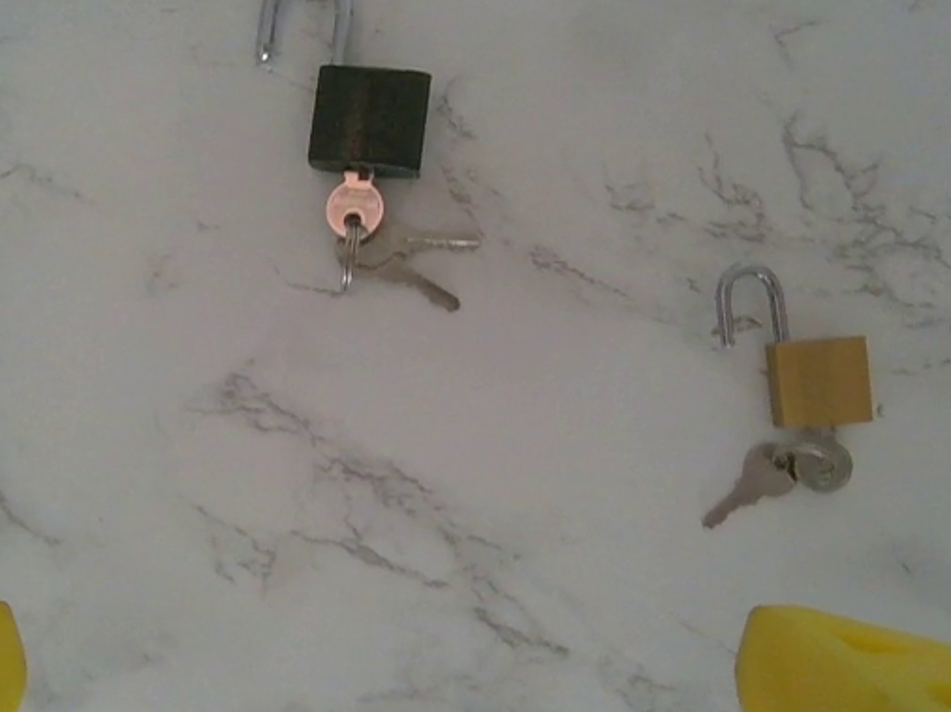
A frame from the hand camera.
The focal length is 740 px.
- the key seen at (765, 478) forward separation from the fingertips along the approach axis (cm): 11.0
- the key seen at (765, 478) offset left or right of the fingertips (cm; count right as positive): 11.1
